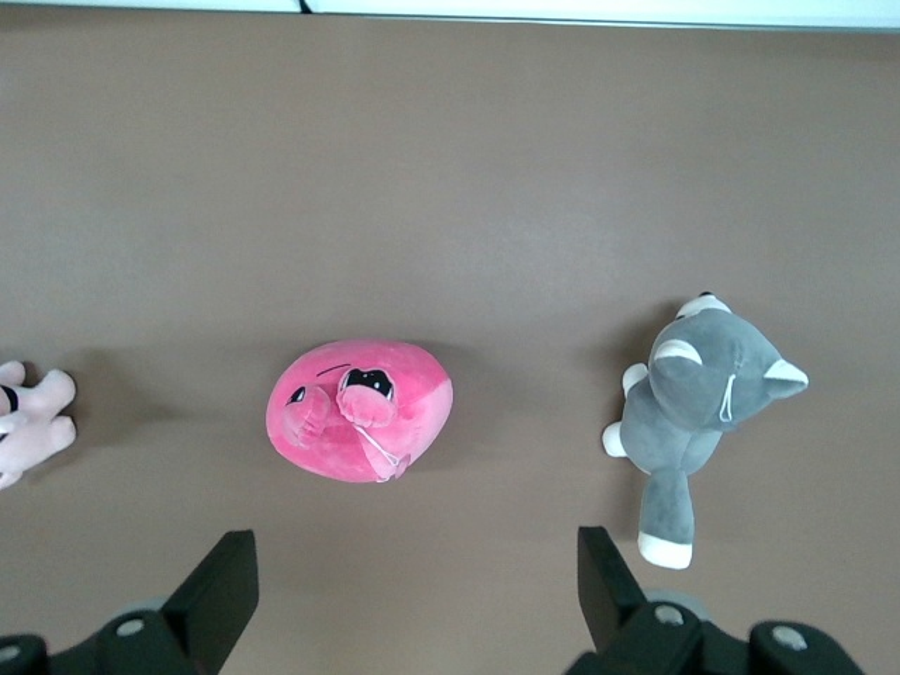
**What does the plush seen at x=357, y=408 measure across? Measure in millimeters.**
181 millimeters

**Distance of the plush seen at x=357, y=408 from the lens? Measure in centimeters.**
45.3 centimeters

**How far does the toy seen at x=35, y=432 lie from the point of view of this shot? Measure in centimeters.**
59.5 centimeters

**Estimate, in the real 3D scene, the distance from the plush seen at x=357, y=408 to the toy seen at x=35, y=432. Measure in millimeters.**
409 millimeters

